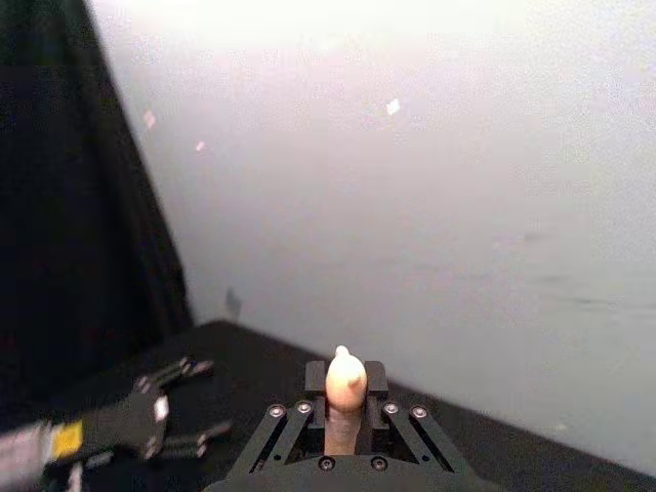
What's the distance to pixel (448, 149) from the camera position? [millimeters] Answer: about 400 millimeters
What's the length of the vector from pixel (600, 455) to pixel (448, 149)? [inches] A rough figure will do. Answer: about 13 inches
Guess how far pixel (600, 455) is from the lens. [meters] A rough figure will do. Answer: about 0.39 meters
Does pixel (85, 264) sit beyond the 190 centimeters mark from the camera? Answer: nope
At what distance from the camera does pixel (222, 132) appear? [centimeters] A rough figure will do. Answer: about 67 centimeters
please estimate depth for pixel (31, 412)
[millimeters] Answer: about 727 millimeters
